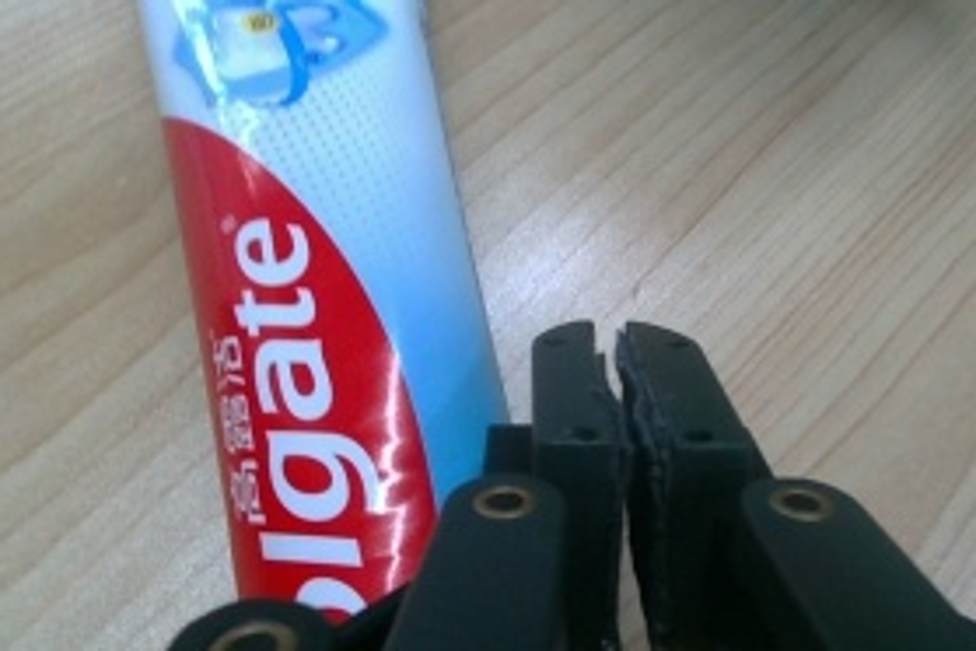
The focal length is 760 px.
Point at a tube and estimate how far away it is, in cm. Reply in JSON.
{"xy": [323, 330], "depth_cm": 10.2}
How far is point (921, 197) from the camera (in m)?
0.154
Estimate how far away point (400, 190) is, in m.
0.110
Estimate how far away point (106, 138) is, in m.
0.135
